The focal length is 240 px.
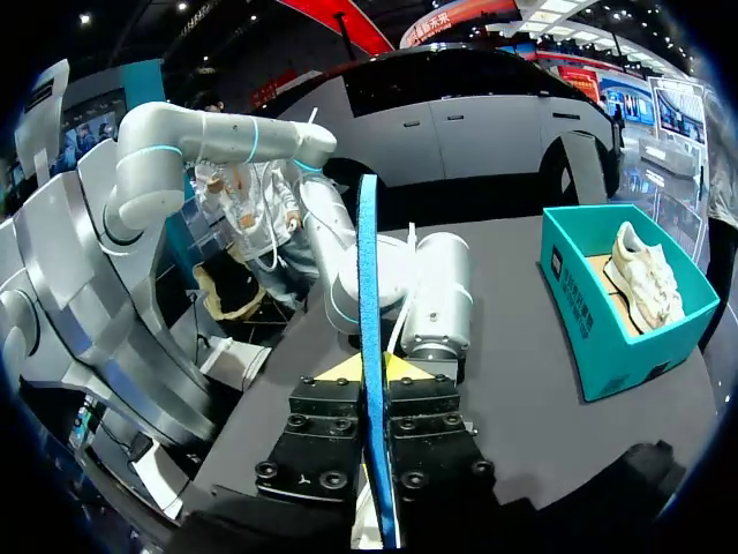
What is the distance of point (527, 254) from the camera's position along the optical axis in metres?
0.551

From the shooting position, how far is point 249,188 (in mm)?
1031

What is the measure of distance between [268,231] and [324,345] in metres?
0.845

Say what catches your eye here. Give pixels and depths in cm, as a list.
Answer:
- insole [370,323]: 9.5 cm

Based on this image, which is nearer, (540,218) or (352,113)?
(540,218)

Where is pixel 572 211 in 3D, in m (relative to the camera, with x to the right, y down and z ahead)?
(0.444, -0.121, 0.406)

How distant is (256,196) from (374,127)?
5.262ft

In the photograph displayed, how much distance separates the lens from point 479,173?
2152 millimetres

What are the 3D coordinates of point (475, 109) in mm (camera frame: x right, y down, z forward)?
(933, -1445, 1785)

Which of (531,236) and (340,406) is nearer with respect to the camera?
(340,406)

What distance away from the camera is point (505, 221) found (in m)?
0.732

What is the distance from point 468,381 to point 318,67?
626.3 centimetres

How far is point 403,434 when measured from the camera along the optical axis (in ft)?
0.215

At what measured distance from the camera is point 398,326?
0.334 metres

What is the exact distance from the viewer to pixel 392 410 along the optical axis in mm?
78

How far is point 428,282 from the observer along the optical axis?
0.335 meters

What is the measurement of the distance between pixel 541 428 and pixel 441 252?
0.312 meters

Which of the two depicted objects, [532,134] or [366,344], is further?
[532,134]
